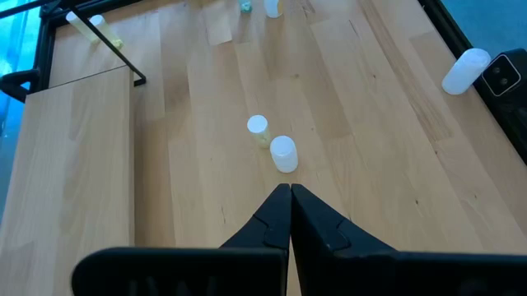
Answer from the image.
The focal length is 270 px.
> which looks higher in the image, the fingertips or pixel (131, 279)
The fingertips.
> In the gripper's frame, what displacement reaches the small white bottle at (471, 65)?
Right by 9.9 in, up by 1.7 in and forward by 10.2 in.
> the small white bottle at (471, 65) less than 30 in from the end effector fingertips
Yep.
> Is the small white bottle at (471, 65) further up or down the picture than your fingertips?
Up.
